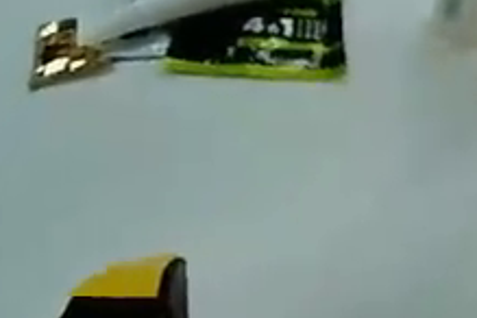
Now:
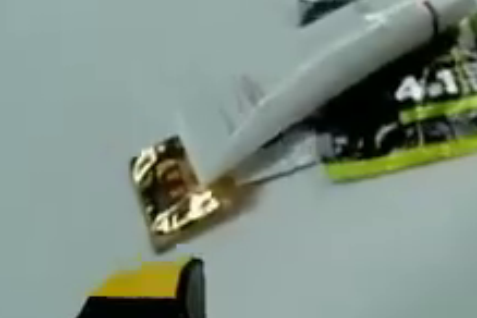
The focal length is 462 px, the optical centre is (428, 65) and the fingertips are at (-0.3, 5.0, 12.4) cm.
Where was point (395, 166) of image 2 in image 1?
[213, 72]
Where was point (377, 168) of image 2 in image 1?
[202, 70]
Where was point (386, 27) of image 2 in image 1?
out of view
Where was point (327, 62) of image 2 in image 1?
out of view
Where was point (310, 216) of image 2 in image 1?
[142, 91]
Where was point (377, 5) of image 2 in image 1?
out of view
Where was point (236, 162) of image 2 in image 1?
[103, 39]
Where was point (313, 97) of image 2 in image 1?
[173, 10]
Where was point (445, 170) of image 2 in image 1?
[251, 86]
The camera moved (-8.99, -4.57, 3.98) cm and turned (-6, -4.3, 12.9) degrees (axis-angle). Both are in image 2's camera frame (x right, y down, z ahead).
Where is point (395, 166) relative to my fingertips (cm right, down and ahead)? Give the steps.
In image 1: (213, 72)
Lens distortion: too large to triangulate
Depth by eye ≈ 22.3 cm
Right of the camera = (x − centre x) × depth / focal length = (395 − 428) × 22.3 / 462 = -1.6 cm
Down from the camera = (y − centre y) × depth / focal length = (166 − 65) × 22.3 / 462 = 4.9 cm
Offset = (right, down, depth) − fingertips = (-1.6, 4.9, 22.3) − (-0.3, 5.0, 12.4) = (-1.3, -0.1, 9.9) cm
Between the fingers? no
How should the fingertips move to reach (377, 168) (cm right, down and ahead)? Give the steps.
In image 1: (202, 70)
Lens distortion: too large to triangulate
Depth by eye ≈ 22.2 cm
Right of the camera ≈ -2.5 cm
Down from the camera ≈ 5.1 cm
Offset = (right, down, depth) − fingertips = (-2.5, 5.1, 22.2) − (-0.3, 5.0, 12.4) = (-2.2, 0.1, 9.8) cm
Between the fingers? no
